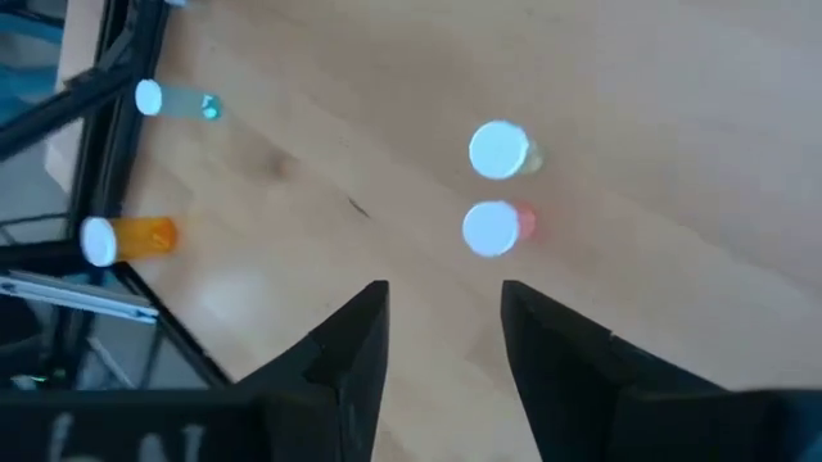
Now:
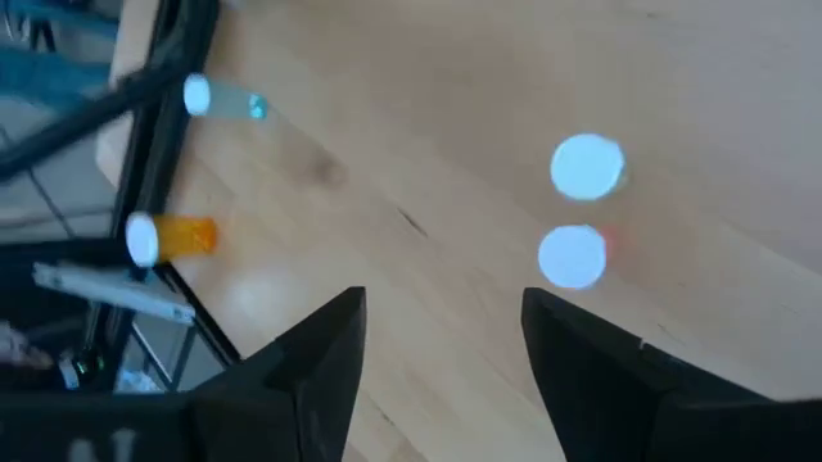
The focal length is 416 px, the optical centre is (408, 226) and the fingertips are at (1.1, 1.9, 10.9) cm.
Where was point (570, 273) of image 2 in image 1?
[490, 243]
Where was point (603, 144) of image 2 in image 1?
[510, 130]
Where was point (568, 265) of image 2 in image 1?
[488, 235]
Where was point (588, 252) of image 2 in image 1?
[504, 223]
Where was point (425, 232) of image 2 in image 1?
[372, 218]
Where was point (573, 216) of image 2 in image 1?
[491, 193]
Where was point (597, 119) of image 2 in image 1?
[508, 105]
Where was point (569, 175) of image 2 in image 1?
[481, 155]
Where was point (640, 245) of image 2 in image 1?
[553, 219]
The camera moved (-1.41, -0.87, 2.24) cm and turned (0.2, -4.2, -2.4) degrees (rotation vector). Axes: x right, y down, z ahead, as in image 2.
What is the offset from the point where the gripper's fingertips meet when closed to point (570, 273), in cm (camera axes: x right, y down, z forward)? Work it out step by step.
Same point in image 1: (490, 243)
Lens distortion: small
Corrected for the turn = (490, 243) rotated by (-0.2, 4.2, 2.4) degrees = (521, 249)
Disparity in x = 521 − 570 = -49 px
Pixels from centre = 521 − 408 = 113 px
Depth = (focal length × move right − pixels from centre × move ahead) ÷ disparity = (416 × (-1.41) − 113 × 2.24) ÷ (-49) = (-586.56 − 253.12) ÷ (-49) = -839.68 ÷ (-49) = 17.1 cm
Right of the camera = (x − centre x) × depth ÷ focal length = (570 − 408) × 17.1 ÷ 416 = 6.7 cm
Down from the camera = (y − centre y) × depth ÷ focal length = (273 − 226) × 17.1 ÷ 416 = 1.9 cm
From the fingertips = (right, down, depth) − fingertips = (6.7, 1.9, 17.1) − (1.1, 1.9, 10.9) = (5.6, 0.0, 6.2) cm
Is that point where the fingertips would close? no
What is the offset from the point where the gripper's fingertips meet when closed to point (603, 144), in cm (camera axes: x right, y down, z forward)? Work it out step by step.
Same point in image 1: (510, 130)
Lens distortion: small
Corrected for the turn = (510, 130) rotated by (-0.2, 4.2, 2.4) degrees = (547, 135)
Disparity in x = 547 − 603 = -56 px
Pixels from centre = 547 − 408 = 139 px
Depth = (focal length × move right − pixels from centre × move ahead) ÷ disparity = (416 × (-1.41) − 139 × 2.24) ÷ (-56) = (-586.56 − 311.36) ÷ (-56) = -897.92 ÷ (-56) = 16.0 cm
Right of the camera = (x − centre x) × depth ÷ focal length = (603 − 408) × 16.0 ÷ 416 = 7.5 cm
Down from the camera = (y − centre y) × depth ÷ focal length = (144 − 226) × 16.0 ÷ 416 = -3.2 cm
From the fingertips = (right, down, depth) − fingertips = (7.5, -3.2, 16.0) − (1.1, 1.9, 10.9) = (6.4, -5.1, 5.1) cm
Is that point where the fingertips would close? no
